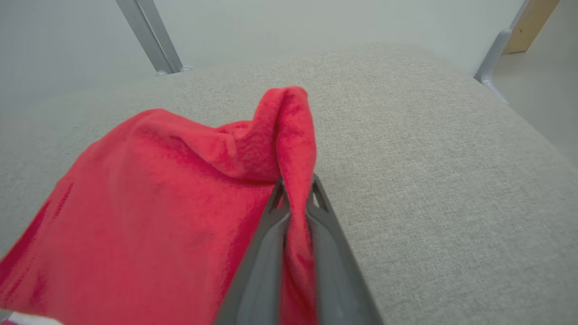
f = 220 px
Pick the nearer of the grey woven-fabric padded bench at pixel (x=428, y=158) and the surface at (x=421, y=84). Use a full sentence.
Between the grey woven-fabric padded bench at pixel (x=428, y=158) and the surface at (x=421, y=84), the one that comes first in depth is the grey woven-fabric padded bench at pixel (x=428, y=158).
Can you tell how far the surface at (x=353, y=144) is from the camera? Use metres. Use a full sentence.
Seen from the camera, the surface at (x=353, y=144) lies at a depth of 0.21 m.
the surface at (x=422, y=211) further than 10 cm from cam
Yes
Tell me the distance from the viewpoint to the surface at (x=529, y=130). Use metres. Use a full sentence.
Relative to the camera, the surface at (x=529, y=130) sits at a depth of 0.22 m.
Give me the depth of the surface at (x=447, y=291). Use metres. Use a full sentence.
Along the camera's viewing axis, the surface at (x=447, y=291) is 0.14 m out.
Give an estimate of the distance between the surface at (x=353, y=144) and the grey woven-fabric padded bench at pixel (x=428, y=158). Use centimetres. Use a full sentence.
The distance separating the surface at (x=353, y=144) and the grey woven-fabric padded bench at pixel (x=428, y=158) is roughly 7 cm.
